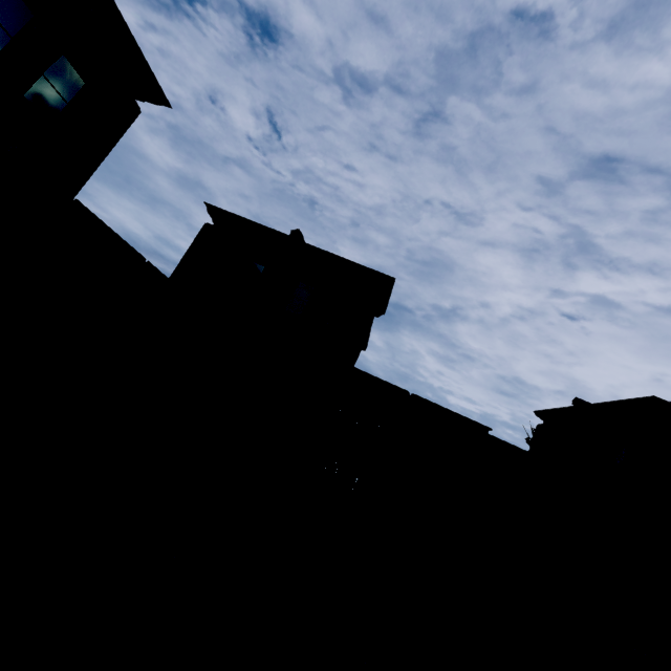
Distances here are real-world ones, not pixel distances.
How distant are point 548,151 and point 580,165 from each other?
301 inches

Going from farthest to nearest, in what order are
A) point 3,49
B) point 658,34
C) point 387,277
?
point 658,34 > point 387,277 > point 3,49

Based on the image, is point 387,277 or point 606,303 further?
point 606,303

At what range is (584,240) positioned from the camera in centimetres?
7931

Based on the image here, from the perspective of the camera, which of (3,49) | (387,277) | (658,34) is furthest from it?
(658,34)

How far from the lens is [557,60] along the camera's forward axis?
74375 mm

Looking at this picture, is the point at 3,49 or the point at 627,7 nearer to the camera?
the point at 3,49

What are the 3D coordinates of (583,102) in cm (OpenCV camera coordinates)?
(5538, -5210, 7494)

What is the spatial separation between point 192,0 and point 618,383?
129 meters

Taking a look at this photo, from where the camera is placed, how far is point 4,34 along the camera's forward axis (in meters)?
8.64

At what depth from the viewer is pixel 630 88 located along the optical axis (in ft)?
235

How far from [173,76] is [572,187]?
98.1m

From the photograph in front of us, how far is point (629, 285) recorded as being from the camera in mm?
76312

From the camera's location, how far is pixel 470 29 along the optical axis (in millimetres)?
76500

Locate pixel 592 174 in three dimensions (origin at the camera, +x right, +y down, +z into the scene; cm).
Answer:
(5931, -3709, 7731)

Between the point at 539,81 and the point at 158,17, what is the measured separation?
87340 millimetres

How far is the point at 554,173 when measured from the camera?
7969 centimetres

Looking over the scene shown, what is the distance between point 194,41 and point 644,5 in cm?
9539

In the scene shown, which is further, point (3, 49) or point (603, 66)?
point (603, 66)

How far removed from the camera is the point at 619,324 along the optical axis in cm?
7700

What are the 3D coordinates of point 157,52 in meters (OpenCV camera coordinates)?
(-41.12, -65.37, 77.62)

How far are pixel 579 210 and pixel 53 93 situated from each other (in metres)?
98.1

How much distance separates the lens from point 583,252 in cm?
7950
